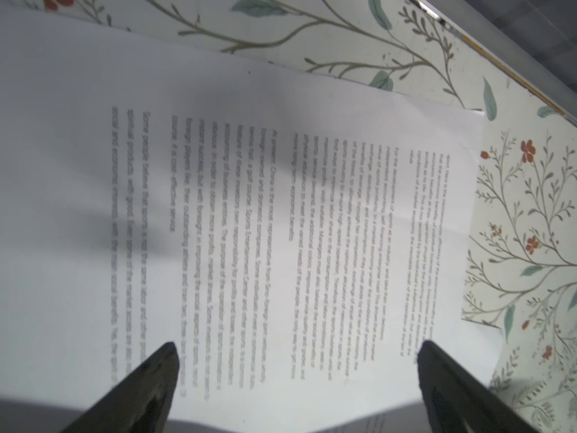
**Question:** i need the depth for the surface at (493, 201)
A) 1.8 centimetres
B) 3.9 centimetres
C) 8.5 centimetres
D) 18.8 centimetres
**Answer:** D)

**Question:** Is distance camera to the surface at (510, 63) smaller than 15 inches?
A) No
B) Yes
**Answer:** B)

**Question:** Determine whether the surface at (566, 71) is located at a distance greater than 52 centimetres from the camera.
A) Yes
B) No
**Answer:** B)

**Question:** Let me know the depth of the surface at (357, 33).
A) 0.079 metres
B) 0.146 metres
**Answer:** B)

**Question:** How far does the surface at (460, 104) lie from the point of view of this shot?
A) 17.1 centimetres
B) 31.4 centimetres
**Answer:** A)

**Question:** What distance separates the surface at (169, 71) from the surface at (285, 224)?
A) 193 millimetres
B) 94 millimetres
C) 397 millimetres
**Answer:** B)

